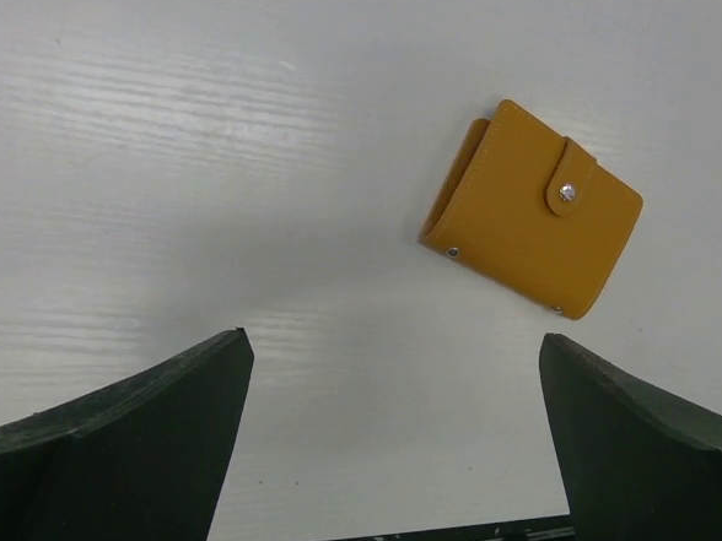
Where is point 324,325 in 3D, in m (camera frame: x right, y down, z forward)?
(-0.017, 0.027, 0.263)

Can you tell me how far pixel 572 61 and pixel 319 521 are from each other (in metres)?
0.277

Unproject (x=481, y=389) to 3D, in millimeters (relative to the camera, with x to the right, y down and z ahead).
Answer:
(68, 66, 291)

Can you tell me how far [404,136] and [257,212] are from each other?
0.079 m

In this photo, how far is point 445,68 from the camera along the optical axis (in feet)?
0.848

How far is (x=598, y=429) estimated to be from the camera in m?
0.096

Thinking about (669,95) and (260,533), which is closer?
(260,533)

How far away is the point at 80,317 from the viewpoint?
23.6cm

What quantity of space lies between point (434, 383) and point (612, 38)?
0.211 meters

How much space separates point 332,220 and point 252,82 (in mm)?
69

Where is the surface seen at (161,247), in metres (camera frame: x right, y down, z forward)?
(-0.085, -0.010, 0.240)

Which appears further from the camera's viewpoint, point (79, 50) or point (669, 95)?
point (669, 95)

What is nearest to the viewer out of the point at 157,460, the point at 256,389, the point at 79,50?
the point at 157,460

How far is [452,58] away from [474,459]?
8.51 inches

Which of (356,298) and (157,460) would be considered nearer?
(157,460)

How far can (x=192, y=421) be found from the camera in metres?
0.111

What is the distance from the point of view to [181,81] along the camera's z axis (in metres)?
0.232

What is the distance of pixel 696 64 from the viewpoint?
0.967 ft

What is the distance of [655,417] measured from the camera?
0.265ft

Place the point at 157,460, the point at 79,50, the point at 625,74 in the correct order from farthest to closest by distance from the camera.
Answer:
the point at 625,74, the point at 79,50, the point at 157,460

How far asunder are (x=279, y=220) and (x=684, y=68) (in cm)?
24.7

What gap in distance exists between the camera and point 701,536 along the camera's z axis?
60 mm

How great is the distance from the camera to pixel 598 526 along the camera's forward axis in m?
0.096
